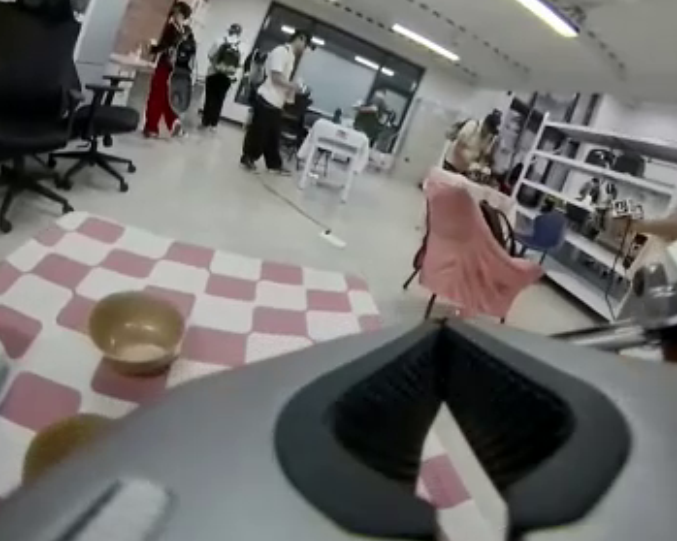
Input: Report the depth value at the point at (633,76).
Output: 178.2 centimeters
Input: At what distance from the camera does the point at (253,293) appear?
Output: 54.4 centimeters
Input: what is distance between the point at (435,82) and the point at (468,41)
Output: 95.5 centimeters
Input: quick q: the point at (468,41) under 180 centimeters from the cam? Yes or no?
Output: No
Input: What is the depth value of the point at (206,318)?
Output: 46.2 centimeters
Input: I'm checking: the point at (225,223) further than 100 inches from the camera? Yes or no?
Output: No
